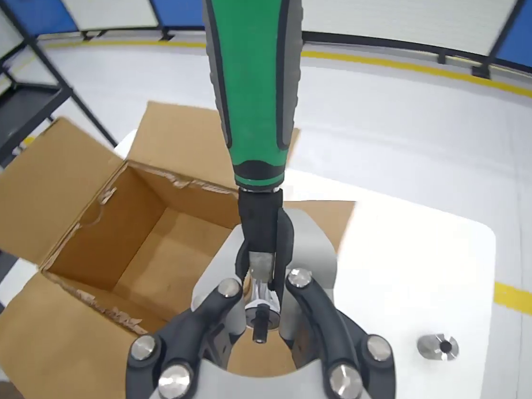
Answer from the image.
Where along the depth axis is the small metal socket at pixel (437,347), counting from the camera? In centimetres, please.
About 32.3 centimetres
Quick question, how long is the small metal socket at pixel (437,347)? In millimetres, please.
About 58 millimetres
